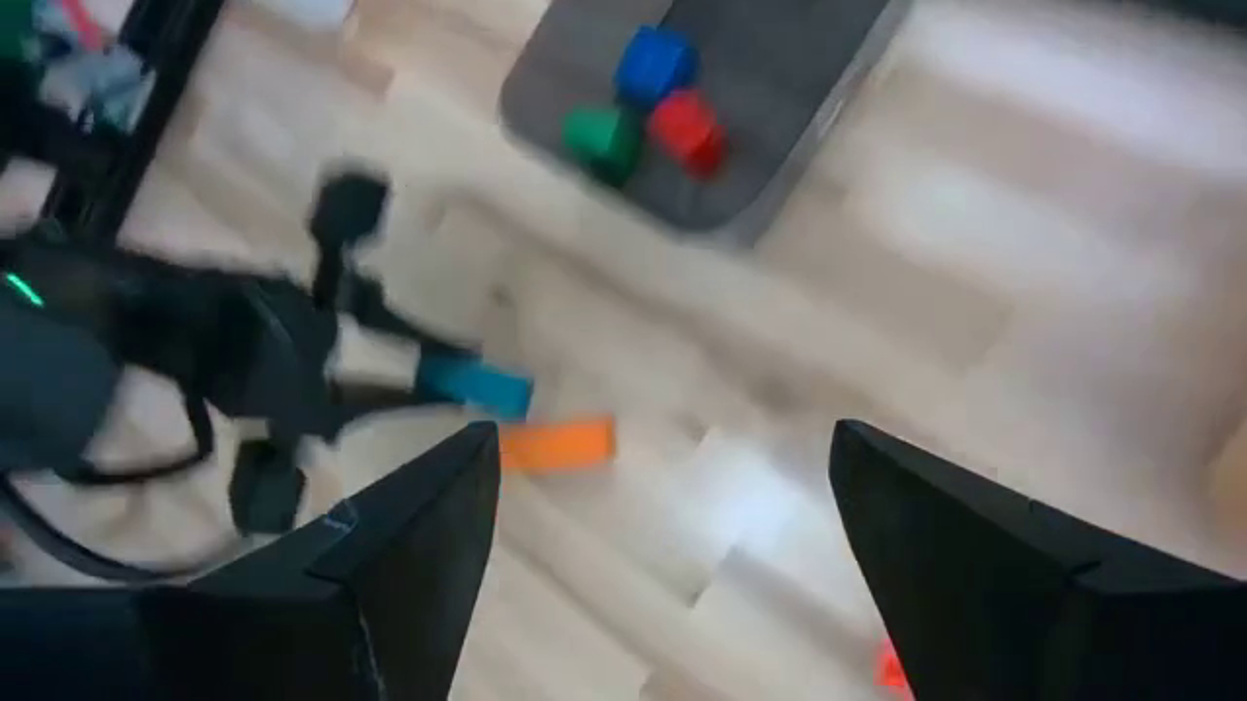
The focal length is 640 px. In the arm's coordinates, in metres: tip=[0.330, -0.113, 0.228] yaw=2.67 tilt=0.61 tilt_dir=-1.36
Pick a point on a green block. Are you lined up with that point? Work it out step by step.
Green block: at (604, 133)
Where the gripper would land if lowered straight down: (829, 429)
Offset right in the image ≈ -0.107 m
Offset up in the image ≈ 0.157 m
Image right, in the arm's axes = (cos(yaw), sin(yaw)) = (cos(2.67), sin(2.67)) = (-0.891, 0.454)
Image up, in the arm's axes = (-sin(yaw), cos(yaw)) = (-0.454, -0.891)
Move = offset right · image right + offset up · image up = -0.107 · (-0.891, 0.454) + 0.157 · (-0.454, -0.891) = (0.024, -0.188) m
New position = tip + move = (0.330, -0.113) + (0.024, -0.188) = (0.354, -0.301) m
Distance to move = √(0.024² + (-0.188)²) = 0.190 m
Lined up (within 0.02 m)? 0.190 ≥ 0.02, so no
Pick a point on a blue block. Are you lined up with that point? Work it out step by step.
Blue block: at (655, 69)
Where the gripper would land if lowered straight down: (829, 429)
Offset right in the image ≈ -0.083 m
Offset up in the image ≈ 0.196 m
Image right, in the arm's axes = (cos(yaw), sin(yaw)) = (cos(2.67), sin(2.67)) = (-0.891, 0.454)
Image up, in the arm's axes = (-sin(yaw), cos(yaw)) = (-0.454, -0.891)
Move = offset right · image right + offset up · image up = -0.083 · (-0.891, 0.454) + 0.196 · (-0.454, -0.891) = (-0.015, -0.212) m
New position = tip + move = (0.330, -0.113) + (-0.015, -0.212) = (0.315, -0.325) m
Distance to move = √((-0.015)² + (-0.212)²) = 0.213 m
Lined up (within 0.02 m)? 0.213 ≥ 0.02, so no
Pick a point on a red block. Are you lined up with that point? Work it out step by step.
Red block: at (682, 127)
Where the gripper would land if lowered straight down: (829, 429)
Offset right in the image ≈ -0.064 m
Offset up in the image ≈ 0.155 m
Image right, in the arm's axes = (cos(yaw), sin(yaw)) = (cos(2.67), sin(2.67)) = (-0.891, 0.454)
Image up, in the arm's axes = (-sin(yaw), cos(yaw)) = (-0.454, -0.891)
Move = offset right · image right + offset up · image up = -0.064 · (-0.891, 0.454) + 0.155 · (-0.454, -0.891) = (-0.013, -0.167) m
New position = tip + move = (0.330, -0.113) + (-0.013, -0.167) = (0.317, -0.280) m
Distance to move = √((-0.013)² + (-0.167)²) = 0.168 m
Lined up (within 0.02 m)? 0.168 ≥ 0.02, so no
